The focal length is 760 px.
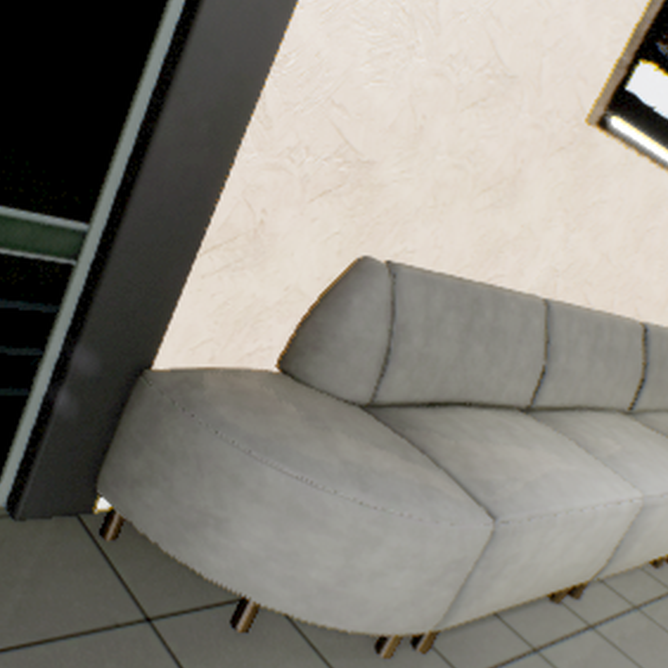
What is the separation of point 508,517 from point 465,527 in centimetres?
22

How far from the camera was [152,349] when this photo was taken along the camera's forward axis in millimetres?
2312

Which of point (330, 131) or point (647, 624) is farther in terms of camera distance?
point (647, 624)

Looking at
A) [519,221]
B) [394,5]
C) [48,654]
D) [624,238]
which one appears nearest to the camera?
[48,654]

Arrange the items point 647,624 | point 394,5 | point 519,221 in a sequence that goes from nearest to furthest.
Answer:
1. point 394,5
2. point 519,221
3. point 647,624

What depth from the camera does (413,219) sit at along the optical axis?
294 centimetres

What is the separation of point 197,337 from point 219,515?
0.61m

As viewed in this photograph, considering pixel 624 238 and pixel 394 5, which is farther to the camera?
pixel 624 238

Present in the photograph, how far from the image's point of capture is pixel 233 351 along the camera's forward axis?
8.58ft

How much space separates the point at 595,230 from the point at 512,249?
671mm

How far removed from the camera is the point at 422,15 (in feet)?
8.07

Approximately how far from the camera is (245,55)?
6.65 feet

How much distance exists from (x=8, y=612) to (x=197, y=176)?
130 cm

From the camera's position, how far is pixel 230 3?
1.92 m

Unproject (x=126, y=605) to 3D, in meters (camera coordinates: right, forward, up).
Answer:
(-0.62, 2.17, -0.79)

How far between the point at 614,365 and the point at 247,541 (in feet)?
9.01

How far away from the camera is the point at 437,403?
3192 millimetres

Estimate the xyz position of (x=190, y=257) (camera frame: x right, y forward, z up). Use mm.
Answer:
(-444, 2236, 233)

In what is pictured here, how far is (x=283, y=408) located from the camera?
2.34m

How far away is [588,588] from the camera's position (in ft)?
12.4

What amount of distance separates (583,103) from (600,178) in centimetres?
52

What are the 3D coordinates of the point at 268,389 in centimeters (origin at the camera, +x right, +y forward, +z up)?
(-23, 245, -18)

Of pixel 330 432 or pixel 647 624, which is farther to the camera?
pixel 647 624
